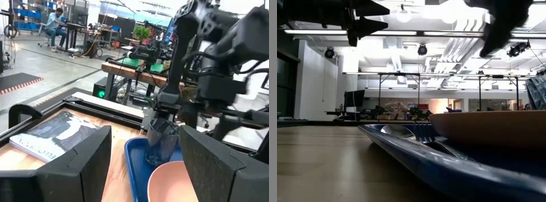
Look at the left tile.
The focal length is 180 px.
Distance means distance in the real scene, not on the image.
distance from the spot at pixel (82, 13) to the spot at pixel (15, 74) is roughly two hundred sixty-seven centimetres
Relative to the camera, the spot at pixel (224, 22) sits at a depth of thirty-three centimetres.
Between the spot at pixel (224, 22) and the spot at pixel (246, 153), the distance is forty-nine centimetres.
